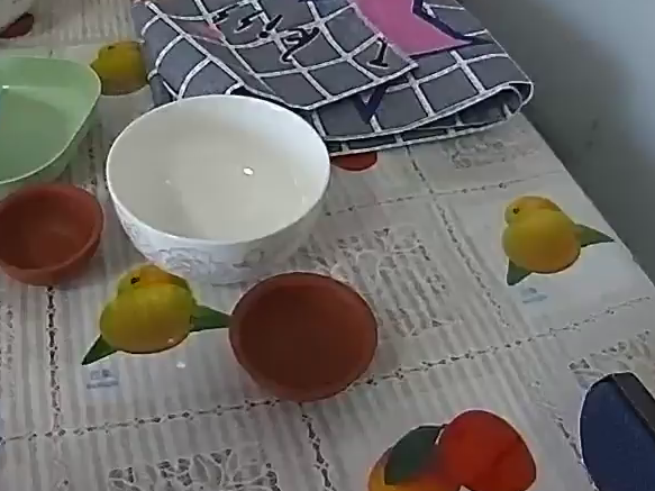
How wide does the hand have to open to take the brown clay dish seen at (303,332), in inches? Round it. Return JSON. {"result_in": 3}
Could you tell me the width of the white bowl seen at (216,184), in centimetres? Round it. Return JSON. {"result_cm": 12}
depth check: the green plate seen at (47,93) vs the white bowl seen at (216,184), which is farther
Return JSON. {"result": "green plate"}
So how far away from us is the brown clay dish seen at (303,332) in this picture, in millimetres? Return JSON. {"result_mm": 343}
